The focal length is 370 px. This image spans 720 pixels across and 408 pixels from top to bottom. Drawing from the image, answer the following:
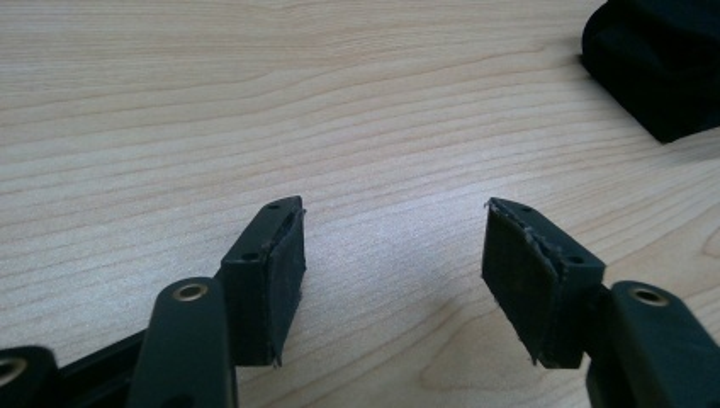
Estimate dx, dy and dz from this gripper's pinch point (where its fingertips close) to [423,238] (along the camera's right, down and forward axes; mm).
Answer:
(11, 5, 11)

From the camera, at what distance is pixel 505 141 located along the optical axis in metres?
0.16

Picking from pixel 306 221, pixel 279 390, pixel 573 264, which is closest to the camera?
pixel 573 264

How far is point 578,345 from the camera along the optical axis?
69 millimetres

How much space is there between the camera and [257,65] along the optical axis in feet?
0.51

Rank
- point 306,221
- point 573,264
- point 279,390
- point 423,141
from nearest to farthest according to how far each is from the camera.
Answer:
point 573,264 → point 279,390 → point 306,221 → point 423,141

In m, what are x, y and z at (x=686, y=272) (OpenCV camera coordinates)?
(0.121, 0.026, 0.135)

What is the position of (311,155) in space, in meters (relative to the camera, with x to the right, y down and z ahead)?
(-0.017, -0.017, 0.134)

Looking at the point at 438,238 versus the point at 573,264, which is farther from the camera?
the point at 438,238

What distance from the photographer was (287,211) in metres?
0.09

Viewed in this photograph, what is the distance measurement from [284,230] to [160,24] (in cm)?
13.4

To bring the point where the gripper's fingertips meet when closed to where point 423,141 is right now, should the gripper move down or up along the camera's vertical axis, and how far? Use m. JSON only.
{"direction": "up", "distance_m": 0.031}

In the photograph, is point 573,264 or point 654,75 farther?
point 654,75

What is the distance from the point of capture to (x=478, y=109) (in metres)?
0.17

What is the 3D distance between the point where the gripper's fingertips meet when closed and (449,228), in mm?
25

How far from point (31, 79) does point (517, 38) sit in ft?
0.74

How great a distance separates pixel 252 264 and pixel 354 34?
0.486ft

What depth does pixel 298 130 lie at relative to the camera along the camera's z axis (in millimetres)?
139

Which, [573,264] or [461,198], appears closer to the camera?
[573,264]

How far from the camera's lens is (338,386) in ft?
0.31

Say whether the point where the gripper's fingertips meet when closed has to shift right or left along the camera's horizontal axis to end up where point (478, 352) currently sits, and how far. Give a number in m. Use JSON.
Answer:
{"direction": "right", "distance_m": 0.024}

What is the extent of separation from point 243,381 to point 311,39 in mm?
145

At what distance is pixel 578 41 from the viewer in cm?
21.9

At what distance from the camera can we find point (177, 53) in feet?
0.49

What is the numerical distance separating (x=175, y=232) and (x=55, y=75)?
8.2 centimetres

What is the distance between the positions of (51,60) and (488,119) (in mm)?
175

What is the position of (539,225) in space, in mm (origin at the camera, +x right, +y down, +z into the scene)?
(39, 5, 79)
